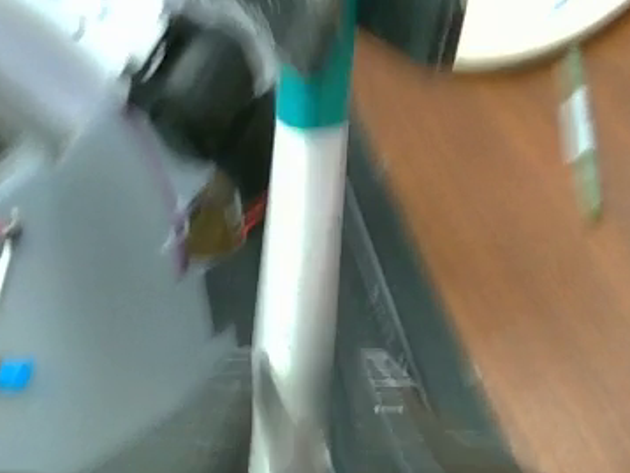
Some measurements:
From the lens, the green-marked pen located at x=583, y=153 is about 418 mm away.
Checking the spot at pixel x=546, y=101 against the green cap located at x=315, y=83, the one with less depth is the green cap located at x=315, y=83.
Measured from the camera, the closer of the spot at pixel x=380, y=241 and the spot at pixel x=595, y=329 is the spot at pixel x=595, y=329.
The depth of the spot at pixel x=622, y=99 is 427 mm.
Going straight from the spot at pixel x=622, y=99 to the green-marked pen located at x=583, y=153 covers 44 mm.
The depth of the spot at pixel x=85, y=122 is 811 mm.
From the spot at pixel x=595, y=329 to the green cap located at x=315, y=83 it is 302 mm.
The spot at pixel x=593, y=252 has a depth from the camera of 384 mm.
